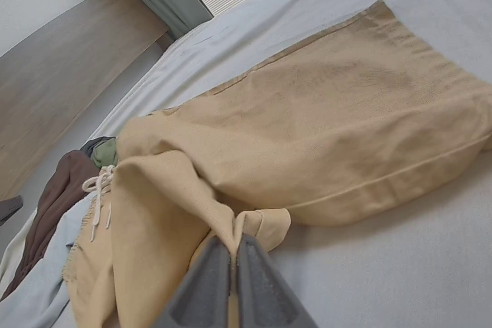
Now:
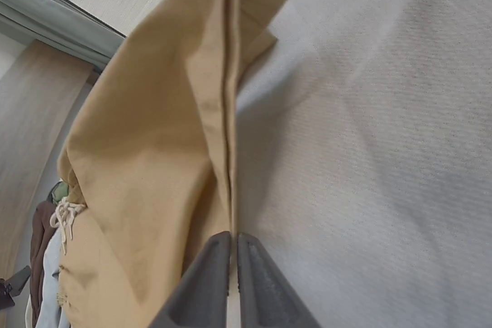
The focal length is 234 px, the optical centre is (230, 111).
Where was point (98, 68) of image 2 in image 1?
[172, 33]
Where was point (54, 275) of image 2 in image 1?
[68, 246]
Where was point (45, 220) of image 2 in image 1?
[75, 174]
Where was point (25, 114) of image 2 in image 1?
[86, 49]
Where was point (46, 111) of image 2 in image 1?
[108, 54]
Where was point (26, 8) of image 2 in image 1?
out of view
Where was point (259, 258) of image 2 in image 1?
on the gripper
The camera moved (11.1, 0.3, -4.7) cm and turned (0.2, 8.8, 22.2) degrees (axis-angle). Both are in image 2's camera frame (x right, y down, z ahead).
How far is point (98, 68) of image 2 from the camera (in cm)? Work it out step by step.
Match in image 1: (172, 33)
Lens distortion: too large to triangulate
Depth ≈ 126.0 cm
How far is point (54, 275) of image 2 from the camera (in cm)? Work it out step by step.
Match in image 1: (68, 246)
Lens distortion: too large to triangulate
Depth ≈ 28.1 cm
